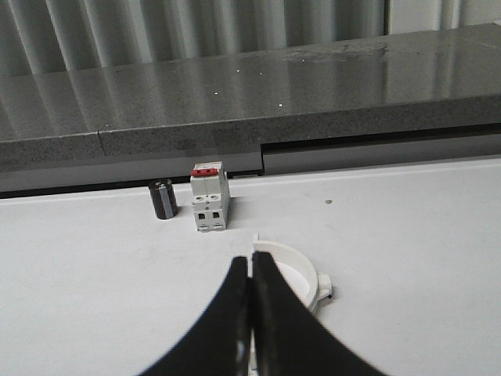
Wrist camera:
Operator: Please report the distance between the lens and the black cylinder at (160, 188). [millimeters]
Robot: 493 millimeters
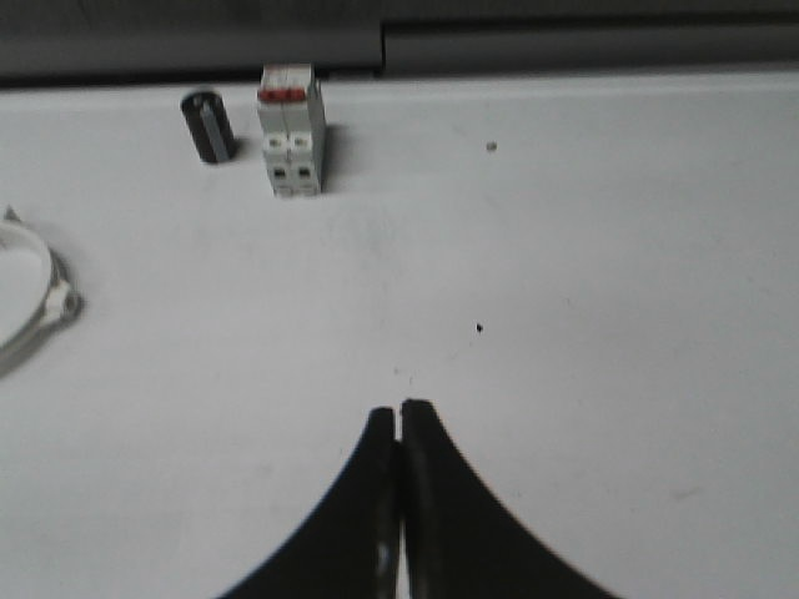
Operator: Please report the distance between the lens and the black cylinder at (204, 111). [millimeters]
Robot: 450 millimeters
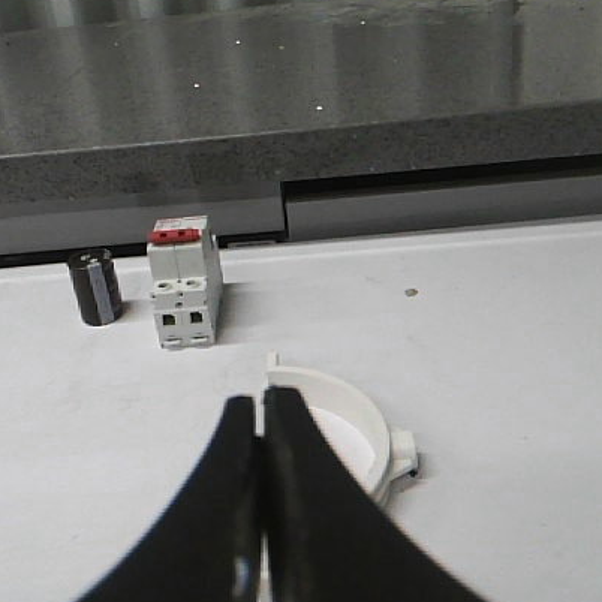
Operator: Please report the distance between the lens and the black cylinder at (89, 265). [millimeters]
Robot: 495 millimeters
